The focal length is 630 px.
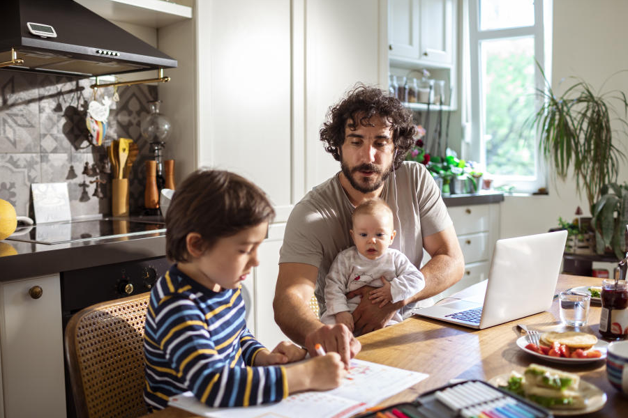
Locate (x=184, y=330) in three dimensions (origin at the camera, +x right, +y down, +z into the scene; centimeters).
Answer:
(-22, 20, 104)

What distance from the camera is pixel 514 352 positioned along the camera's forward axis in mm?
1313

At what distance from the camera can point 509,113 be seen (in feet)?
15.2

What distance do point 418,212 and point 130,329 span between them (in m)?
1.04

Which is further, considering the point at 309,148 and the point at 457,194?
the point at 457,194

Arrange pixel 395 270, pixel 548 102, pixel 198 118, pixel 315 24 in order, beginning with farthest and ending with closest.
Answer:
pixel 548 102 → pixel 315 24 → pixel 198 118 → pixel 395 270

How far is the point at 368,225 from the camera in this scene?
5.76 feet

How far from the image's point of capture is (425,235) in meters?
2.07

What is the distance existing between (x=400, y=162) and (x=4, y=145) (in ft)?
5.26

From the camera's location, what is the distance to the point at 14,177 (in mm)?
2562

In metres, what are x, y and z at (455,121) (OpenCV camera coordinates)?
(1.09, -0.67, 4.82)

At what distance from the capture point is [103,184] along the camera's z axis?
2893 millimetres

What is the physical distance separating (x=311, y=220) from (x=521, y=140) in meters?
3.16

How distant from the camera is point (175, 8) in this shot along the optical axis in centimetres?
269

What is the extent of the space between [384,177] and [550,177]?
275cm

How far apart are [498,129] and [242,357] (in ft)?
12.6

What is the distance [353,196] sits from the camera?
2.00m

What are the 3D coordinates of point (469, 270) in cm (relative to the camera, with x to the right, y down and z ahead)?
(107, 42, 431)

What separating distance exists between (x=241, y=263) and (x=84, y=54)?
1.49 metres

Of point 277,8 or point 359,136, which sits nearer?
point 359,136

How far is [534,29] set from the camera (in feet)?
14.6

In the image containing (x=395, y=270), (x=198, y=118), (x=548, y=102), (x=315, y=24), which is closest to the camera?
(x=395, y=270)

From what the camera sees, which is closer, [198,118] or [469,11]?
[198,118]
